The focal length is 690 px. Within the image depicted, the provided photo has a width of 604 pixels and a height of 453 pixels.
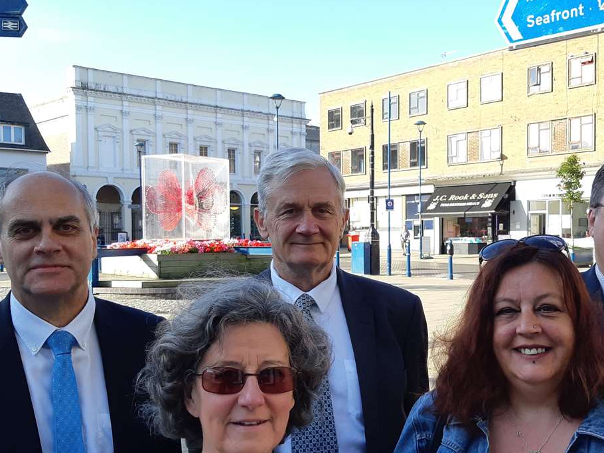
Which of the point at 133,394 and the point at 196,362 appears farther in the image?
the point at 133,394

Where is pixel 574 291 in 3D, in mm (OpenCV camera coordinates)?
(833, 198, 2055)

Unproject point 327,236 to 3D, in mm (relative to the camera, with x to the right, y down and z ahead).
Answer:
(104, 40, 2776)

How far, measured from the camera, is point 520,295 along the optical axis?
6.74ft

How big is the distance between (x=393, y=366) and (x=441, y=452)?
0.63 metres

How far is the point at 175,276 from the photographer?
61.9 ft

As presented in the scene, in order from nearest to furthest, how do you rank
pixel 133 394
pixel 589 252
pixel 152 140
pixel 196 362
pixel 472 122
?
1. pixel 196 362
2. pixel 133 394
3. pixel 589 252
4. pixel 472 122
5. pixel 152 140

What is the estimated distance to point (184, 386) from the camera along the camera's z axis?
2.00 metres

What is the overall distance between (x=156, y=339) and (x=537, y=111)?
37.3 metres

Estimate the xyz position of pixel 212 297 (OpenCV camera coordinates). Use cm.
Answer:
(-26, 21, 202)

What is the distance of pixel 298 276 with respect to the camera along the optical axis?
2791 millimetres

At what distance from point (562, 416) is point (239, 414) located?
0.98 meters

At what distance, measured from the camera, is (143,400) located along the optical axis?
2.43 metres

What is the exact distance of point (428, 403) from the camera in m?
2.23

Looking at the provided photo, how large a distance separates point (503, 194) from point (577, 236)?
15.4 ft

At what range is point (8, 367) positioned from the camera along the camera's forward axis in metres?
2.30

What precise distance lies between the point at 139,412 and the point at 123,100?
165 ft

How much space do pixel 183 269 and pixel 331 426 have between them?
55.2 ft

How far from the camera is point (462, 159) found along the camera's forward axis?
133 ft

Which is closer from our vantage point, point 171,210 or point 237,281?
point 237,281

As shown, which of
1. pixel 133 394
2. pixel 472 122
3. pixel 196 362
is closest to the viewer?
pixel 196 362

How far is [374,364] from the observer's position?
2642mm

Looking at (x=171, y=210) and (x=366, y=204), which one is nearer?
(x=171, y=210)
